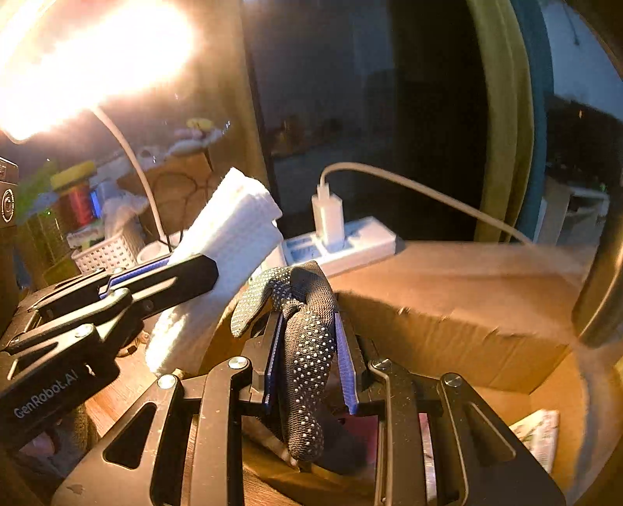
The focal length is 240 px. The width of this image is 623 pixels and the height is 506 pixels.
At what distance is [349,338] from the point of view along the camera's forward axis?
94mm

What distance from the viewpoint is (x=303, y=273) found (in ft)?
0.46

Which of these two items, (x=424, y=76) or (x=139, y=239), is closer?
(x=139, y=239)

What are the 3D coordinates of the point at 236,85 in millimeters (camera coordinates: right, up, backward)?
(-115, 273, -306)

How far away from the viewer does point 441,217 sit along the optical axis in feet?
2.30

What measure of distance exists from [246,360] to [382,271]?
0.24 m

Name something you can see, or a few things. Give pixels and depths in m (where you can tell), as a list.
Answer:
- open cardboard box (447,307)
- white cloth (237,222): 0.115 m
- black dotted glove (307,350): 0.100 m

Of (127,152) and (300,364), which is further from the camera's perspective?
(127,152)

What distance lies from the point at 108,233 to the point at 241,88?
0.30 m

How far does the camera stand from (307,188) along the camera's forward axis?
1.862 ft

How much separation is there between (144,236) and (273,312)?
322 mm

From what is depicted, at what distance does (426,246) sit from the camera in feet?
1.03

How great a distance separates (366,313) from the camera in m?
0.16

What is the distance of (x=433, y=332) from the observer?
0.462ft

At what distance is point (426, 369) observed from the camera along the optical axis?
15.8cm

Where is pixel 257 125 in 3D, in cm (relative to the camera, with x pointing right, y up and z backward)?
(-8.4, 21.8, -35.7)

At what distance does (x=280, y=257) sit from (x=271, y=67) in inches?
17.66

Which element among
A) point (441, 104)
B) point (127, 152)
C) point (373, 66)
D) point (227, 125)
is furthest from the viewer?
point (441, 104)
